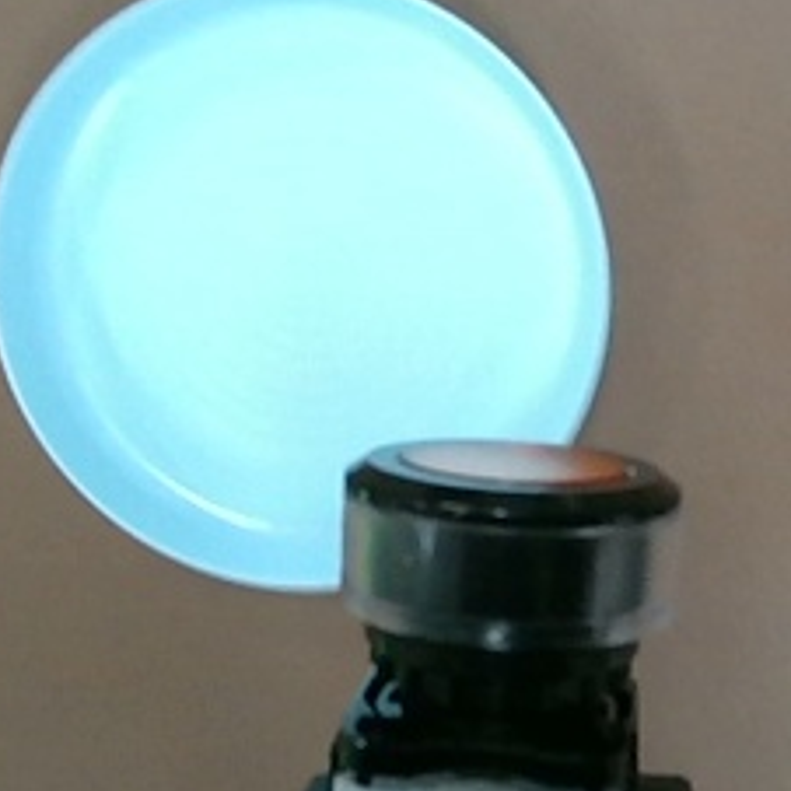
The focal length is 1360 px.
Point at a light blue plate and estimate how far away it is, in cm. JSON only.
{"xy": [299, 236], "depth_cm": 41.6}
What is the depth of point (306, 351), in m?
0.422
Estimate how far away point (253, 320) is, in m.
0.421
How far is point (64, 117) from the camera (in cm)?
40.2
